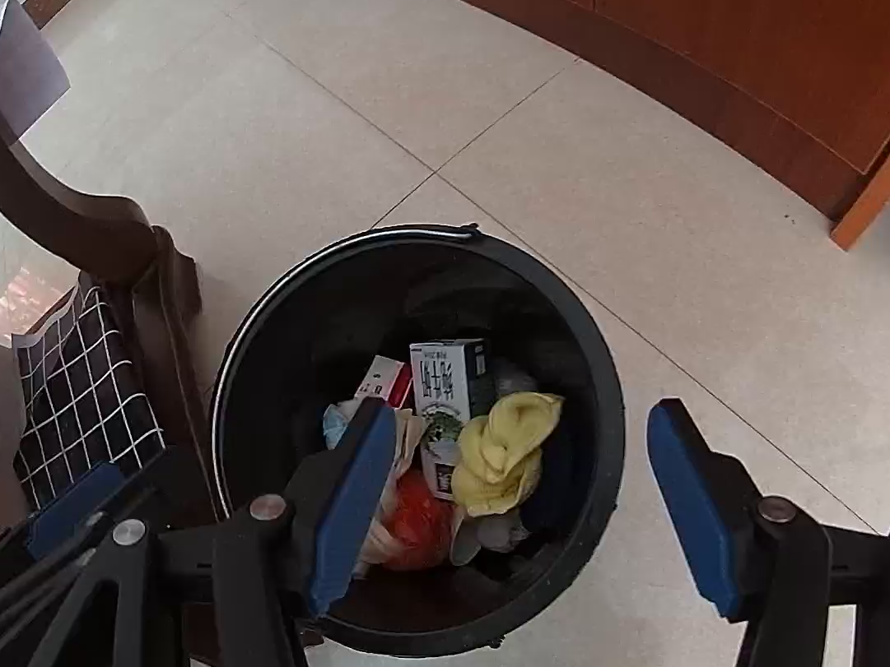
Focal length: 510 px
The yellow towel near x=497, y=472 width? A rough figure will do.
0.06 m
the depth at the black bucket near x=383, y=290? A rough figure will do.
0.34 m
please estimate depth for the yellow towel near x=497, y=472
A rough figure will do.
0.31 m
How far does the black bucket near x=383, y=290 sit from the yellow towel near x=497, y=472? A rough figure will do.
0.14 m
